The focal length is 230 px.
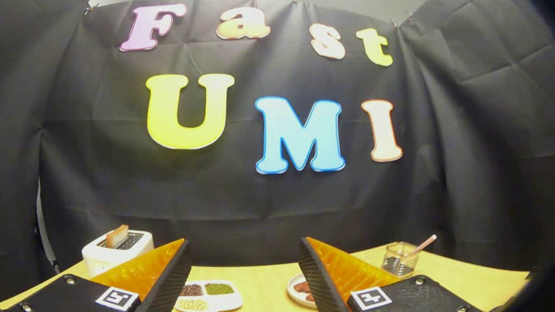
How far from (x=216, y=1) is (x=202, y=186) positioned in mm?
955

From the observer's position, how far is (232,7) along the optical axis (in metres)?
0.832

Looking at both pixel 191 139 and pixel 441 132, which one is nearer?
pixel 191 139

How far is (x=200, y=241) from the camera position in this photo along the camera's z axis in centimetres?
66.1

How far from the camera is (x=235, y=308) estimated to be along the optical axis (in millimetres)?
348

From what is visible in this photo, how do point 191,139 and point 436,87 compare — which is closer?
point 191,139

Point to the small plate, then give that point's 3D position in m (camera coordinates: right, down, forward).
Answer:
(298, 290), at (0.060, 0.350, 0.438)

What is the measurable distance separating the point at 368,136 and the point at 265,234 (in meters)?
0.577

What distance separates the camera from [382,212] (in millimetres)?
851

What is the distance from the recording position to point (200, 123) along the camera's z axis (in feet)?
2.310

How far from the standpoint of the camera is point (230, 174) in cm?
70.8

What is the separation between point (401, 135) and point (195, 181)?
0.872m

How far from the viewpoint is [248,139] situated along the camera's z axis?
2.413 feet

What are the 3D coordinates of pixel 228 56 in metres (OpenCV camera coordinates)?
(-0.172, -0.426, 0.768)

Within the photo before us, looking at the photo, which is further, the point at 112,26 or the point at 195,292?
the point at 112,26

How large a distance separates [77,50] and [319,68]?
1057mm

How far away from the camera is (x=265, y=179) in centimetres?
73.5

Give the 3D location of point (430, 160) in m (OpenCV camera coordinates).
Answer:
(0.729, 0.026, 0.913)
